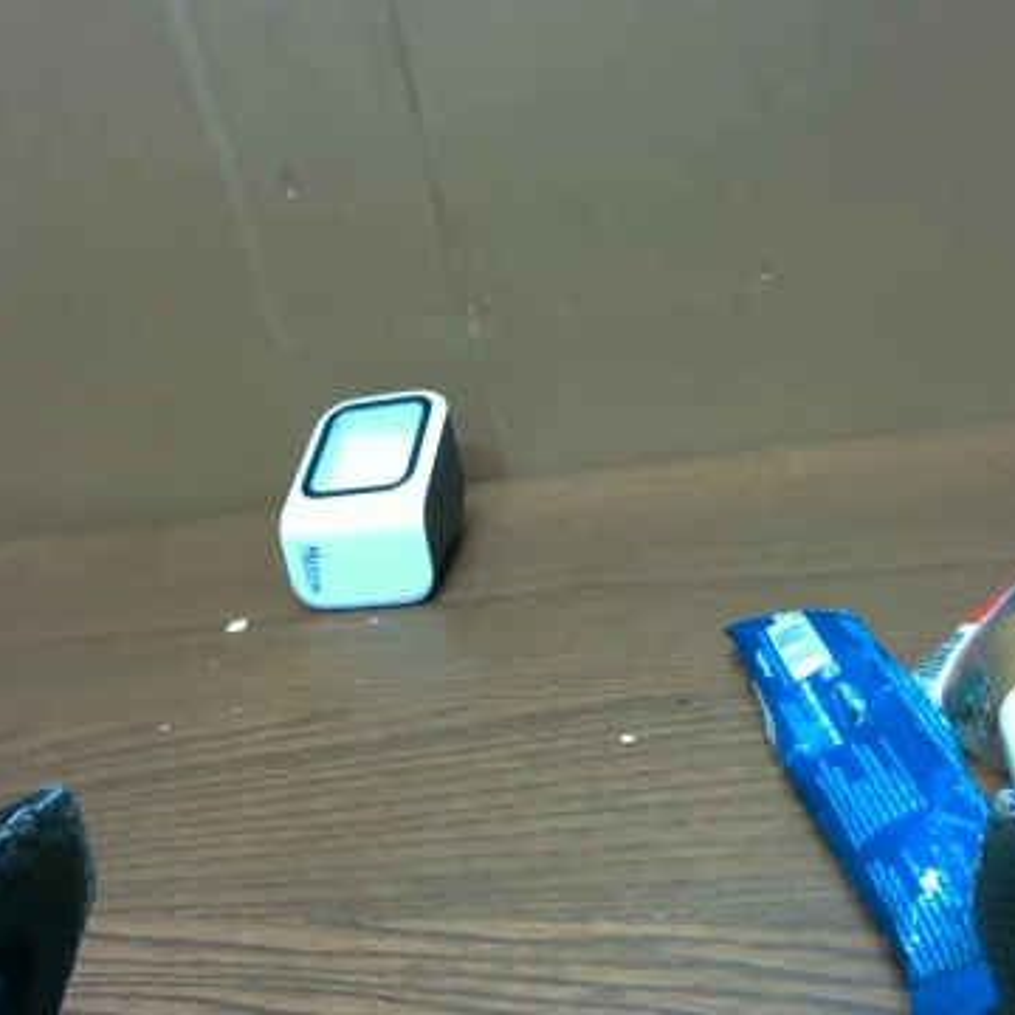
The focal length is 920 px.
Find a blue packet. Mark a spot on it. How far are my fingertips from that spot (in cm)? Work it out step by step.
Where the fingertips would meet: pixel (525, 839), depth ≈ 9.5 cm
Blue packet: pixel (858, 731), depth ≈ 32.0 cm
Forward = object depth − fingertip depth = 32.0 − 9.5 = 22.5 cm
Right of the fingertips ≈ 11.7 cm
Down from the fingertips ≈ 4.5 cm
Distance = √(forward² + right² + down²) = √(22.5² + 11.7² + 4.5²) = 25.8 cm
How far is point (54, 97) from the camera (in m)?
0.604
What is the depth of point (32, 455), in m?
0.738
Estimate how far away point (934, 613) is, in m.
0.418
